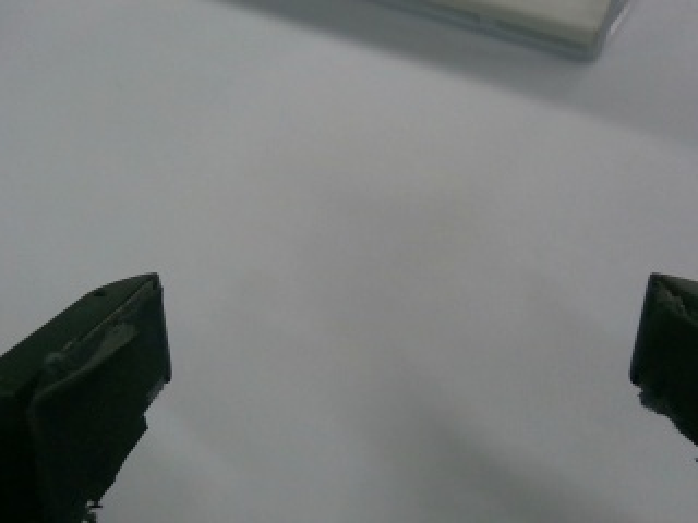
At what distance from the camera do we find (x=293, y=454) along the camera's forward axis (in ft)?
0.469

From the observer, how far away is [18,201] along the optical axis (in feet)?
0.688

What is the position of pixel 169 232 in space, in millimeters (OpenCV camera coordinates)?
(-73, -12, 194)

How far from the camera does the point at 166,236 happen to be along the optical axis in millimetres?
193

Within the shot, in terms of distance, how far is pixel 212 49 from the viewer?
0.268m

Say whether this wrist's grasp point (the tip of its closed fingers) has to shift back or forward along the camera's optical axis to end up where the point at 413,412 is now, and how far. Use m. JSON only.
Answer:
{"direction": "forward", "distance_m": 0.035}

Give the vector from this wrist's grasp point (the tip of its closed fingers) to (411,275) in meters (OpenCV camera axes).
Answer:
(0.012, -0.001, 0.063)

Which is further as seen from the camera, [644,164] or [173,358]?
[644,164]

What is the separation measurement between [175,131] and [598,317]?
0.657 feet

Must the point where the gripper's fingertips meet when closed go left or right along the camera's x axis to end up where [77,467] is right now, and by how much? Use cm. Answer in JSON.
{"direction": "left", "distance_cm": 4.7}

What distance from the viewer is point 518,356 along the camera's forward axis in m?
0.155

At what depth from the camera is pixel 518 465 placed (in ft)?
0.450

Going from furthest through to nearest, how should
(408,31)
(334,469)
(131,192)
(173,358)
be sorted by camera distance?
(408,31), (131,192), (173,358), (334,469)

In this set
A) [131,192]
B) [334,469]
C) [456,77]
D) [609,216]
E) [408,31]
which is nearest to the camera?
[334,469]

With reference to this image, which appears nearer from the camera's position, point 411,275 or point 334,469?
point 334,469

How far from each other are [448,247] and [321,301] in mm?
53

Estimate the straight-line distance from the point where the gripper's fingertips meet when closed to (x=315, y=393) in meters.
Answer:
0.059

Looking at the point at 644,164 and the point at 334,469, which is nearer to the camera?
the point at 334,469

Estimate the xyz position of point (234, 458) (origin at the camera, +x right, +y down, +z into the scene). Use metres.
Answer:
(-0.034, 0.060, 0.143)

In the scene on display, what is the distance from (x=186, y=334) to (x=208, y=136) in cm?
10.4

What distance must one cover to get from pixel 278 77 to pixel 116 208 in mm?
107

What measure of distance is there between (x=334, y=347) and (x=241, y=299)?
40 millimetres

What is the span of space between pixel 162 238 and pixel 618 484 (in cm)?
17.9

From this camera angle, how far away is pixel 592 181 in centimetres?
19.4

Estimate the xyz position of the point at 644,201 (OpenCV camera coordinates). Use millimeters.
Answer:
(118, -24, 187)

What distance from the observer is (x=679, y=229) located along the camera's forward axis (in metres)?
0.178

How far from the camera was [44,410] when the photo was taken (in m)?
0.058
